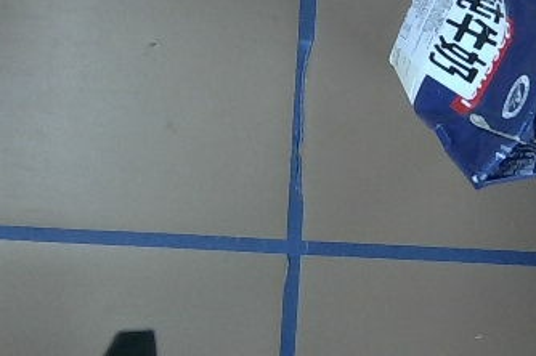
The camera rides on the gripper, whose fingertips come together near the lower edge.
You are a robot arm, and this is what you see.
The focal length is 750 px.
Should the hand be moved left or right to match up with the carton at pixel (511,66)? right
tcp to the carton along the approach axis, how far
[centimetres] 13.5 cm
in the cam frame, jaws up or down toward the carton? up
